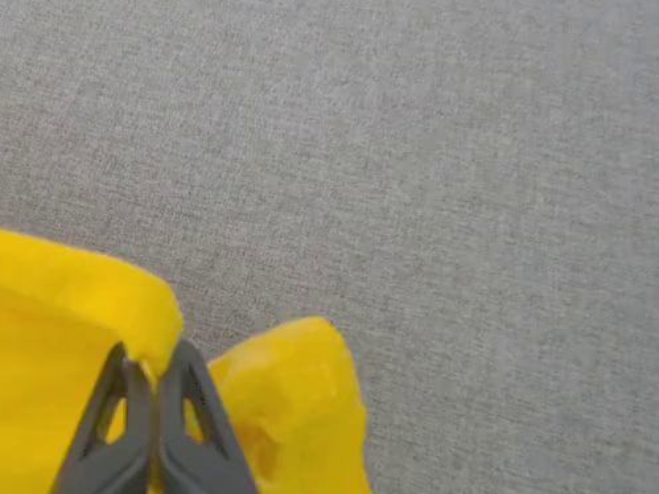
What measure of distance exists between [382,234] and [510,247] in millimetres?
40

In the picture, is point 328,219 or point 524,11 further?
point 524,11

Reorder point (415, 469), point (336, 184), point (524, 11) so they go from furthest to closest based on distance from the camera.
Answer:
point (524, 11), point (336, 184), point (415, 469)

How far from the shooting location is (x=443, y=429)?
0.193 metres

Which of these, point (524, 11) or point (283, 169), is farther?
point (524, 11)

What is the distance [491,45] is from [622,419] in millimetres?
139

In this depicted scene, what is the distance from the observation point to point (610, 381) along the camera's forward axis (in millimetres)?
211

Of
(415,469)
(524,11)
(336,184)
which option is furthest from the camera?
(524,11)

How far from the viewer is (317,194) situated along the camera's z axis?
21.9cm

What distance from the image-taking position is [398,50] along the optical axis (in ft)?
0.841

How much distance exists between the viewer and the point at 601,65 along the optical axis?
271mm

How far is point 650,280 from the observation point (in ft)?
0.752

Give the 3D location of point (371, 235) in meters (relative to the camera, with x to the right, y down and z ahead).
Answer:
(0.012, -0.003, 0.216)

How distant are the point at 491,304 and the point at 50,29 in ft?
0.598

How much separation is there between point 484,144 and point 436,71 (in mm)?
34

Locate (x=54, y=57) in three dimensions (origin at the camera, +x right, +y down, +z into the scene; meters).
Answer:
(-0.099, -0.071, 0.226)

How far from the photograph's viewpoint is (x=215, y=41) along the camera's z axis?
0.798 ft

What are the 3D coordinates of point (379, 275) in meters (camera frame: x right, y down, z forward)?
(0.014, 0.009, 0.210)

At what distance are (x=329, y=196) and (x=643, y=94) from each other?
0.125 meters

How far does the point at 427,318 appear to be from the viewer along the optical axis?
0.678 feet

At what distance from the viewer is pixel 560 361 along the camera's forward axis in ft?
0.689

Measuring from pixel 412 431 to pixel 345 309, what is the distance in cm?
3.9

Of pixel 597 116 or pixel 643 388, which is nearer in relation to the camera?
pixel 643 388
